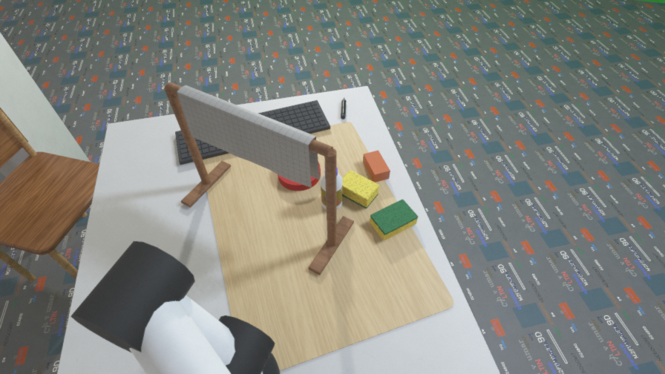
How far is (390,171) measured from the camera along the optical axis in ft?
3.378

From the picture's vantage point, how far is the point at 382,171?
3.364 ft

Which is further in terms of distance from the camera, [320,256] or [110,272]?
[320,256]

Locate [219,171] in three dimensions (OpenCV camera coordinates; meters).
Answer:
(-0.301, -0.042, 1.058)

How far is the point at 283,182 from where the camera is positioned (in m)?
1.022

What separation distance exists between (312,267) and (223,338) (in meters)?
0.309

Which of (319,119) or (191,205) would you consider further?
(319,119)

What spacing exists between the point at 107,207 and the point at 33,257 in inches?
52.70

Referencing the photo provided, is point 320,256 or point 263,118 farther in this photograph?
point 320,256

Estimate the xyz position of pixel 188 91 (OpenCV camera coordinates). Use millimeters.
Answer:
(-280, -186, 777)

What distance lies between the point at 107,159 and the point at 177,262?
2.395 feet

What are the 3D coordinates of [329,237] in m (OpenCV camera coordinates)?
(-0.006, 0.110, 0.878)

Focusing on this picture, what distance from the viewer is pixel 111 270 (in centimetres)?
51.8

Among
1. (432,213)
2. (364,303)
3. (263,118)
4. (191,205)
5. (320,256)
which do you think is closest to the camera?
(263,118)

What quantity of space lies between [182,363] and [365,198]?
57.2 centimetres

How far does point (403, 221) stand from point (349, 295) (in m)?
0.214

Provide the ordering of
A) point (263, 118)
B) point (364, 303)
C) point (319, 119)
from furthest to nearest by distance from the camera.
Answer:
point (319, 119)
point (364, 303)
point (263, 118)

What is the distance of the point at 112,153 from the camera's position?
1124mm

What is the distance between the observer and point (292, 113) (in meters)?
1.196

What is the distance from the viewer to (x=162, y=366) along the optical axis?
19.21 inches

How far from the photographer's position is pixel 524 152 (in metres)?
2.374

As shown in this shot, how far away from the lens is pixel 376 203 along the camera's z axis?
39.35 inches

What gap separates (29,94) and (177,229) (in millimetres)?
1478
